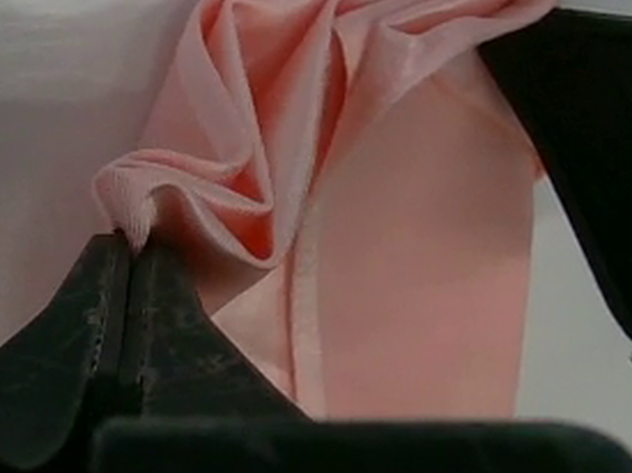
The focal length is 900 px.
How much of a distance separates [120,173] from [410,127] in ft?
0.29

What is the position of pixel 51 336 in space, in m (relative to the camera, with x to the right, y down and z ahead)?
(-0.029, 0.011, 0.097)

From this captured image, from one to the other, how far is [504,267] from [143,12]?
5.27 inches

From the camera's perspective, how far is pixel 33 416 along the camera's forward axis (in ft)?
0.25

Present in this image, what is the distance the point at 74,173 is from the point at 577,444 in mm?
149

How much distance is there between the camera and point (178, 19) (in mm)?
171

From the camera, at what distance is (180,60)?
0.560 feet

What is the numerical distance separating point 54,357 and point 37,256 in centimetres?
9.0

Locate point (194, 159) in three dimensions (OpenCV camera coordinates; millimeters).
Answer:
(-23, -14, 165)

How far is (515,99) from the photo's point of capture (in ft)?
0.69

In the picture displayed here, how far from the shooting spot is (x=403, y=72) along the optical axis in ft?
0.61

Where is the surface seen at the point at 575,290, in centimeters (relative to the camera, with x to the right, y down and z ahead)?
(7.9, 1.6, 29.6)

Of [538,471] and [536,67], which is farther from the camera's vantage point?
[536,67]

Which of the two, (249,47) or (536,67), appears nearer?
(249,47)

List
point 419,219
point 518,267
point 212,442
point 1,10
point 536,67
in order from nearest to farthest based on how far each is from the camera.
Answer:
point 212,442
point 1,10
point 536,67
point 419,219
point 518,267

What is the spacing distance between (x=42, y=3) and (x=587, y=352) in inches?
8.94

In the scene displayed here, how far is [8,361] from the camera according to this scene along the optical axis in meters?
0.09

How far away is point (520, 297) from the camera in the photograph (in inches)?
10.54

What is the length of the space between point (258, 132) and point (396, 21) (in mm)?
39

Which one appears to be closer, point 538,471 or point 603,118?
point 538,471

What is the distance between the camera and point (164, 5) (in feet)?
0.55

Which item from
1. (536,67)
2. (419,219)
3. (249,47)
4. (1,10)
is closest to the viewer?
(1,10)

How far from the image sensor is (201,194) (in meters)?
0.16
